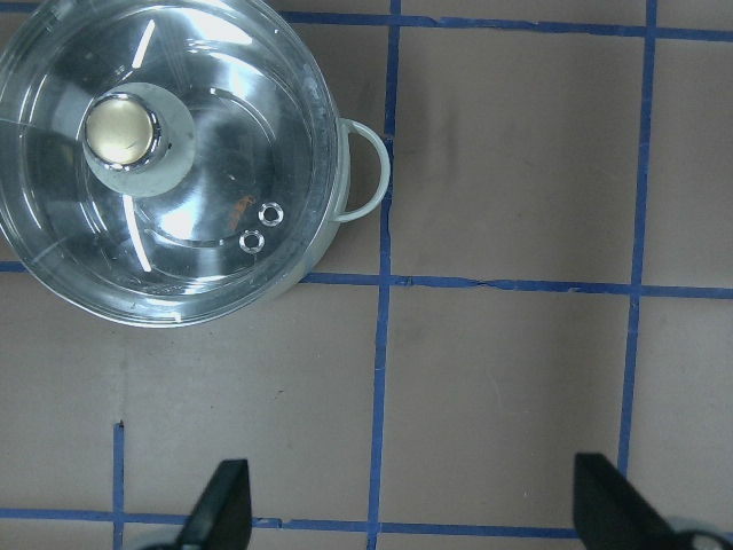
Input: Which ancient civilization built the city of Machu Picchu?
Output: The Inca civilization built Machu Picchu.
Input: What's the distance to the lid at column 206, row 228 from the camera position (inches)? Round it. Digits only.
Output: 16
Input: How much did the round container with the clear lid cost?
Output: I can't tell its price from a photo.
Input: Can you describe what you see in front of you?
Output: I'm looking down at a grey-brown surface divided up by blue lines. At the upper left is a round container with a clear lid, a knob in the middle of the lid and a pale loop handle on its right side. The dark tips of my gripper show at the bottom of the view.
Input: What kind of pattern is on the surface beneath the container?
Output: Blue lines cross each other to form a grid of large rectangles.
